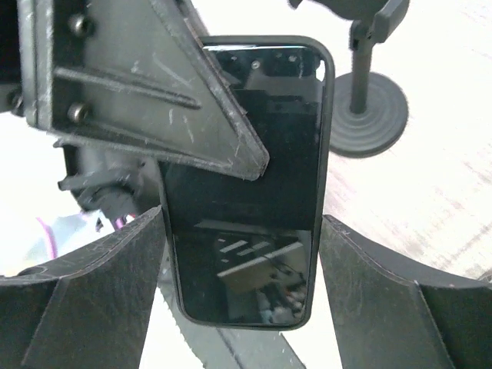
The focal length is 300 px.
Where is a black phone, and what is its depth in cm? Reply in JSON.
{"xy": [243, 237], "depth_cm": 14.6}
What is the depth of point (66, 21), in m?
0.094
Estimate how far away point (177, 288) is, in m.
0.164
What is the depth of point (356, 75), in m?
0.291
